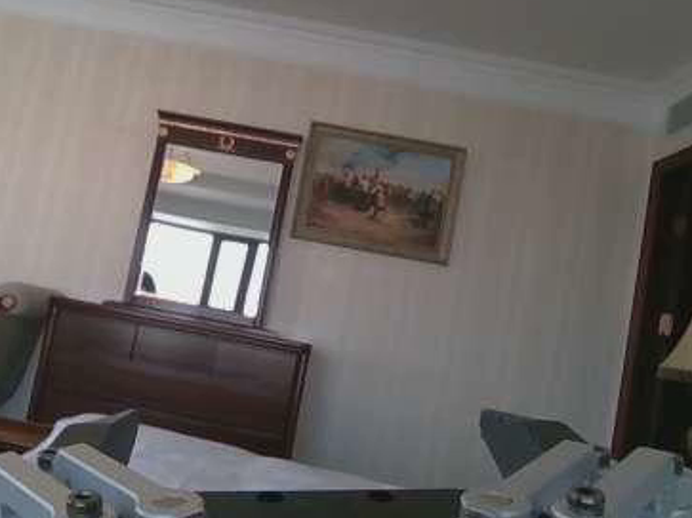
Depth estimate for pixel column 355, row 115, please. Tell me briefly.
That's 12.6 ft.
need distance pixel column 506, row 122 to pixel column 284, row 19
Tell me briefly.
Best guess: 4.1 ft.
I want to know how far pixel column 349, row 252 is from pixel column 551, row 92. Tell me briefly.
Roughly 4.3 ft in a straight line.
Next, the distance between pixel column 349, row 400 and pixel column 355, row 115. Tell me briefly.
My estimate is 4.7 ft.
What's the distance to pixel column 349, row 252 from the camera position? Tell me briefly.
Maybe 12.3 ft.
distance from camera to pixel column 506, row 122? Tell me briefly.
12.8 ft.
the depth at pixel column 284, row 19? Tell me briefly.
The depth is 12.4 ft.
